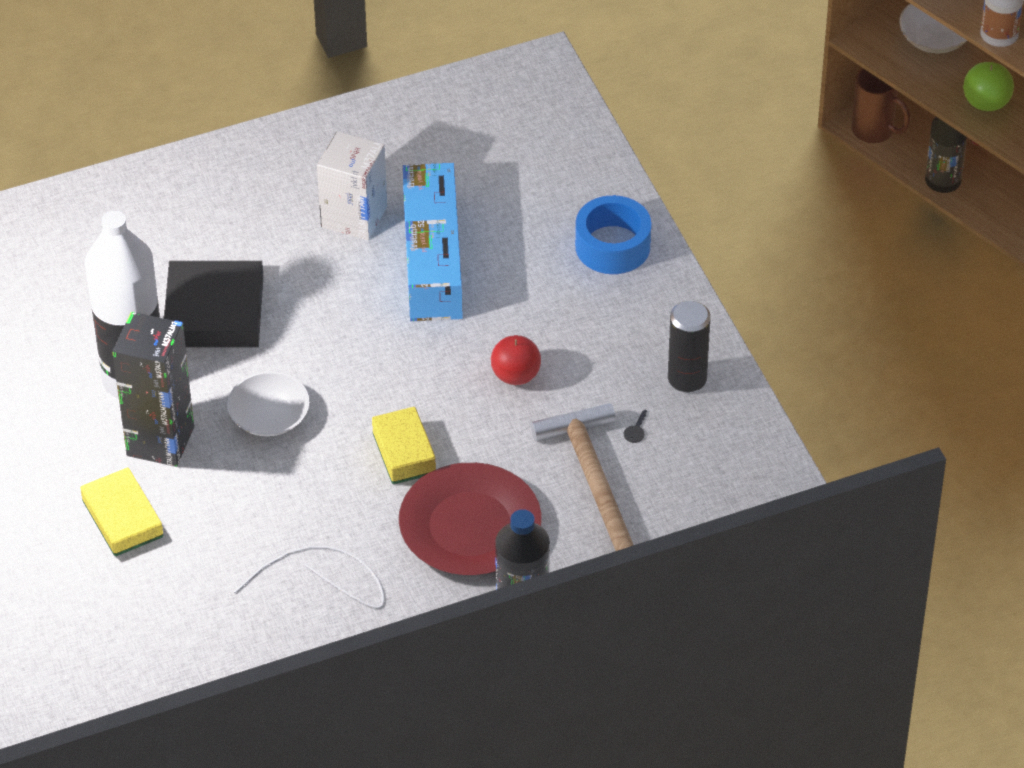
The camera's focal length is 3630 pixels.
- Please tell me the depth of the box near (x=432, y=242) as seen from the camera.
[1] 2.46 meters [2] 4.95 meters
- [2]
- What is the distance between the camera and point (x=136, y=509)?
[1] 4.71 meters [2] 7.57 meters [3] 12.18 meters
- [1]
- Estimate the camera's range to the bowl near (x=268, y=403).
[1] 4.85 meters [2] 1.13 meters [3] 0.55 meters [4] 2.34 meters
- [1]
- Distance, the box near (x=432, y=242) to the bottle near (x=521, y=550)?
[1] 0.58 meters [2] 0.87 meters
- [1]
